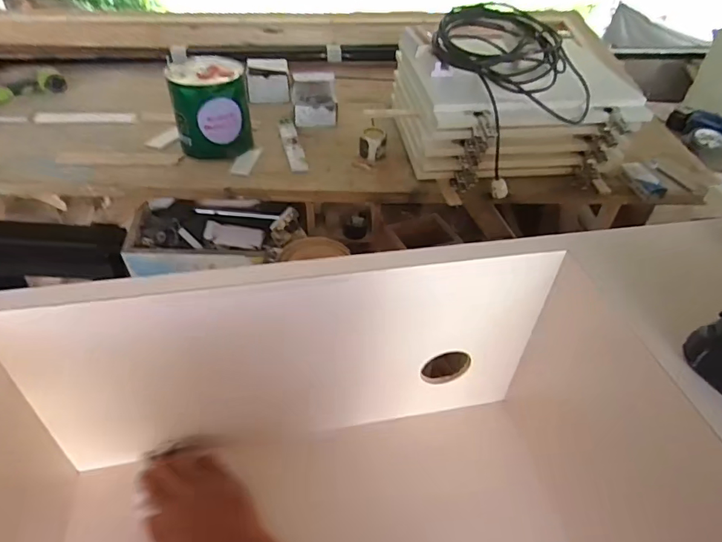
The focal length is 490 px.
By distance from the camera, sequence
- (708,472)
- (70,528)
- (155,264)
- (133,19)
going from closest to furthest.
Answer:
(708,472) < (70,528) < (155,264) < (133,19)

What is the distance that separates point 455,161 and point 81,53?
129.5 cm

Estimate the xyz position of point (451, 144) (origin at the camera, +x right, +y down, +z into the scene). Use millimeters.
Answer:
(214, -300, 1154)

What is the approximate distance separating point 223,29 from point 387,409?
1.619 metres

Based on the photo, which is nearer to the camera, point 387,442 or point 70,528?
point 70,528

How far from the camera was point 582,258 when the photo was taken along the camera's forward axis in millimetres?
488

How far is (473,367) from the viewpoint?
2.204 ft

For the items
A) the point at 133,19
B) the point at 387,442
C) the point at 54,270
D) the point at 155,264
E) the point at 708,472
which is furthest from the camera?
the point at 133,19

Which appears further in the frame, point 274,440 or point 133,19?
point 133,19

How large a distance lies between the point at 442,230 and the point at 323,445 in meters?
0.804

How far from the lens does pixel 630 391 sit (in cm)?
44.9

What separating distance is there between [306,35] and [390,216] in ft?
2.383

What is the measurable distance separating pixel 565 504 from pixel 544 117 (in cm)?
96.4

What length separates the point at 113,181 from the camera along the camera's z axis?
1180 mm

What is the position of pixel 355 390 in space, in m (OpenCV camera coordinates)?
(-0.008, 0.172, 0.700)

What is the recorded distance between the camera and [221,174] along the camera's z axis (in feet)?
4.025

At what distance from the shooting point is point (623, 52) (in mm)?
1860

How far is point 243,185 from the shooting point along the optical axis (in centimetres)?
118.8

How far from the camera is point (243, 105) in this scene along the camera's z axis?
3.975ft

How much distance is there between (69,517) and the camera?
1.779 feet

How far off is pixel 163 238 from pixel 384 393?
2.717 feet

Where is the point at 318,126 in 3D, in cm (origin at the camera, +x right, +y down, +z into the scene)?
(-12.1, -41.2, 138.7)

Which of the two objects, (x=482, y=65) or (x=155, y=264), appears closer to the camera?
(x=482, y=65)
